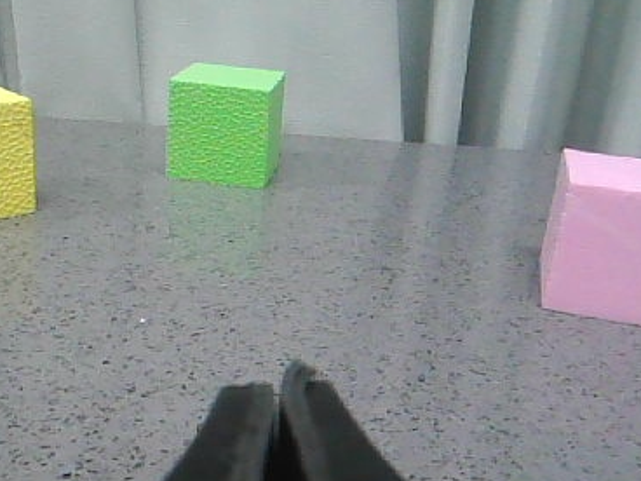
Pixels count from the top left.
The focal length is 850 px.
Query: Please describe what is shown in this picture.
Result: A dark gripper extends over a speckled grey surface on which yellow, green and pink blocks are placed, with pale grey drapery-like material in the background.
Query: Any idea how far the tabletop near (291,298) is from the surface at (600,450)?
Result: 141 mm
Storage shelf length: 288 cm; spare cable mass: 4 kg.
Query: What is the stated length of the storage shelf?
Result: The stated length of the storage shelf is 288 cm.
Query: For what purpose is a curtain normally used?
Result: Covering windows or providing privacy.
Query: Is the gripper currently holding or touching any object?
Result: No, the gripper does not appear to be holding or touching any object.
